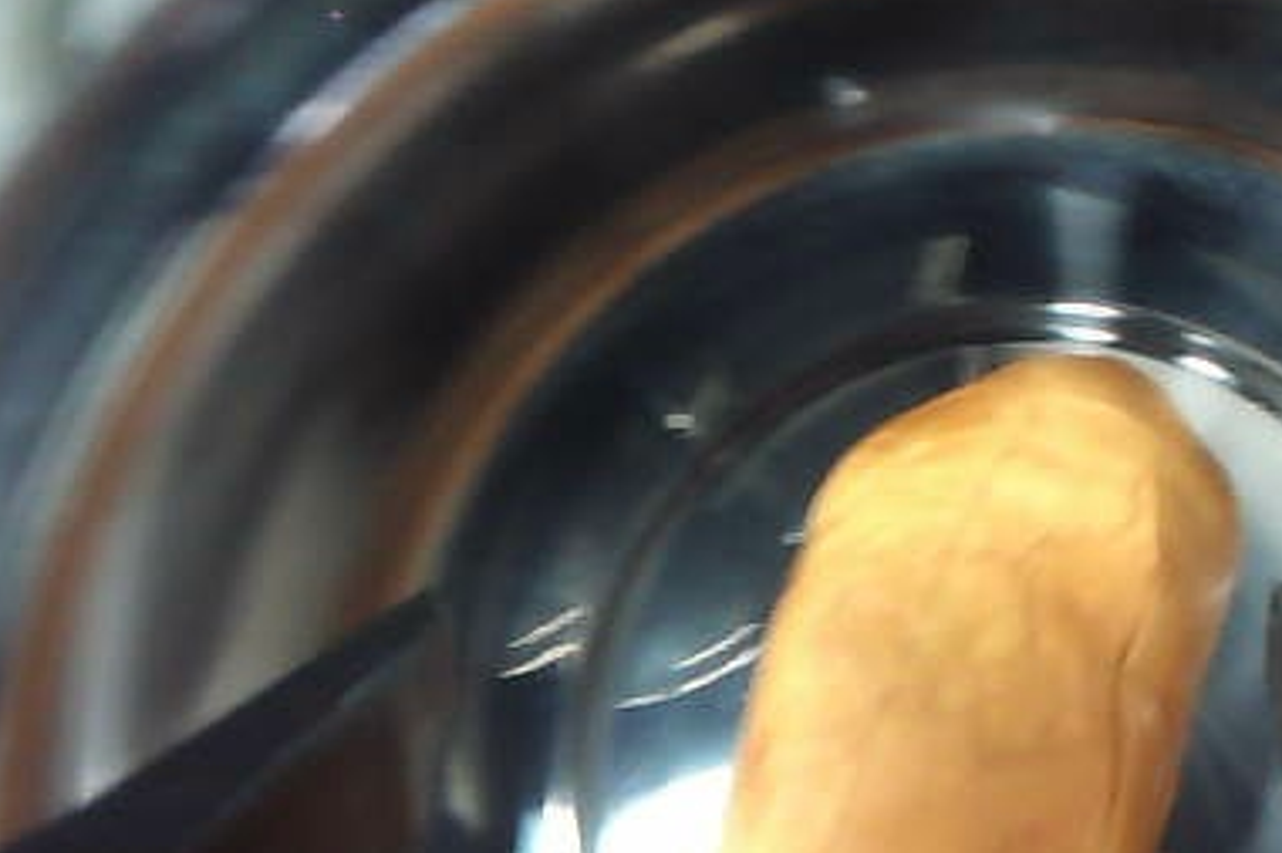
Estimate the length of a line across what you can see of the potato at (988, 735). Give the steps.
Actual size ≈ 4.6 cm
Edge pixels: (758, 670), (1176, 789)
Size in pixels = √((1176 − 758)² + (789 − 670)²) = 435 px
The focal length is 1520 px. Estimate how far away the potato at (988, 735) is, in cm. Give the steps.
Depth = focal length × actual size / size in pixels = 1520 × 4.6 / 435 = 16.1 cm
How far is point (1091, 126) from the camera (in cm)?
20.9
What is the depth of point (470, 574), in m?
0.222
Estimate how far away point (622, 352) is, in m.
0.226
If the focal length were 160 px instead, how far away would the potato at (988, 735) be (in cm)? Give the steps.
Depth = focal length × actual size / size in pixels = 160 × 4.6 / 435 = 1.7 cm
